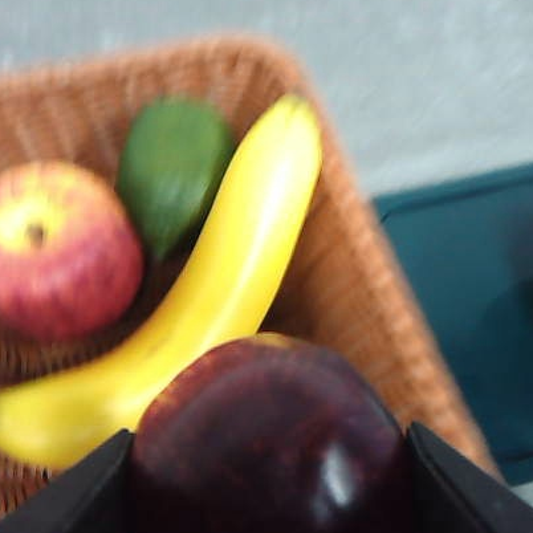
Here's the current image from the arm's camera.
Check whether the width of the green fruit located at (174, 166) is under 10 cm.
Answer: Yes.
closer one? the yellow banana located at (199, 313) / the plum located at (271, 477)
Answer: The plum.
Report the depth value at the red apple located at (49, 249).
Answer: 24.1 cm.
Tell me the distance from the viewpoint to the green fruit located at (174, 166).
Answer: 27.2 cm.
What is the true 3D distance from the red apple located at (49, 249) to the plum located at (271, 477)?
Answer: 17.8 cm.
